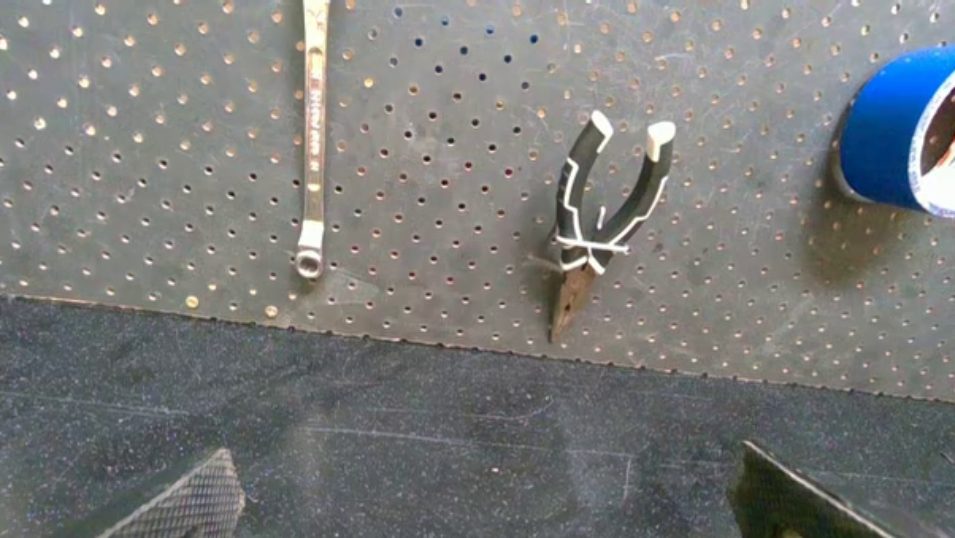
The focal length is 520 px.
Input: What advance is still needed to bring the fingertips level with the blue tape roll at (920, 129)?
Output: 0.239 m
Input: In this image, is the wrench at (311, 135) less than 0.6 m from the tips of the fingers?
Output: yes
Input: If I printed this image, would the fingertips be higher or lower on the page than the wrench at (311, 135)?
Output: lower
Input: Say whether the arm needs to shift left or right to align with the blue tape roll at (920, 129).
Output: right
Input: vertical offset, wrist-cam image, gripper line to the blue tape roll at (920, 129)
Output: up: 0.026 m
